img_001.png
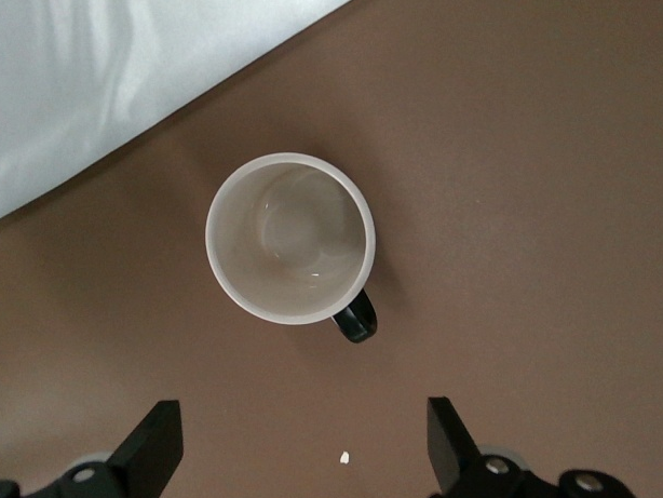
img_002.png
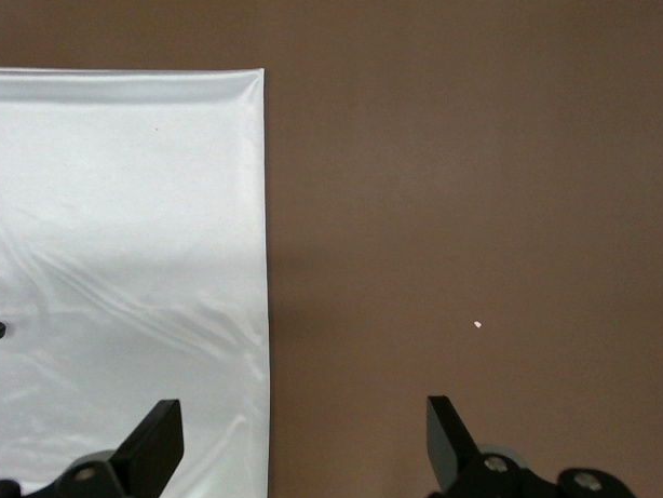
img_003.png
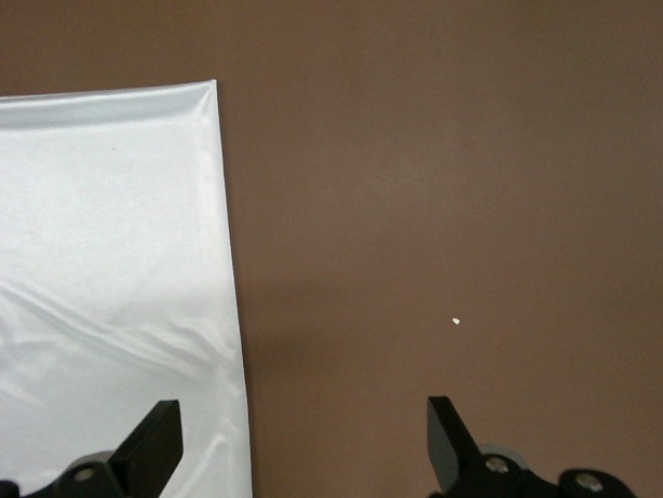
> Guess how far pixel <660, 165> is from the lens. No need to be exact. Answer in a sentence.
Looking through the camera, pixel <660, 165> is about 567 mm away.
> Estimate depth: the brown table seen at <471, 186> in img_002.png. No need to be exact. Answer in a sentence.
The camera is separated from the brown table seen at <471, 186> in img_002.png by 578 mm.
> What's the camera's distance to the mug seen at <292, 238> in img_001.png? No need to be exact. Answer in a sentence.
The camera is separated from the mug seen at <292, 238> in img_001.png by 318 mm.
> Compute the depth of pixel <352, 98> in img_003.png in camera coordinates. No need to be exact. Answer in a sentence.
Pixel <352, 98> in img_003.png is at a depth of 565 mm.
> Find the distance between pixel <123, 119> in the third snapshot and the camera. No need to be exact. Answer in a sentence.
Pixel <123, 119> in the third snapshot appears at a camera distance of 566 mm.
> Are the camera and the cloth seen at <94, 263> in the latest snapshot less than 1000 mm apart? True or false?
True.
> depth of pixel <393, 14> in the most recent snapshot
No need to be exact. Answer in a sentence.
Pixel <393, 14> in the most recent snapshot is at a depth of 558 mm.
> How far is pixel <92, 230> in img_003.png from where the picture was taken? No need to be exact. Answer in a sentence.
The estimated depth of pixel <92, 230> in img_003.png from the camera is 575 mm.
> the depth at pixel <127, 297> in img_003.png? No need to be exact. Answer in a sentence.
The scene depth at pixel <127, 297> in img_003.png is 580 mm.
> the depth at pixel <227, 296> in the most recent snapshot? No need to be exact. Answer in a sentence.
The z-distance from the camera to pixel <227, 296> in the most recent snapshot is 578 mm.
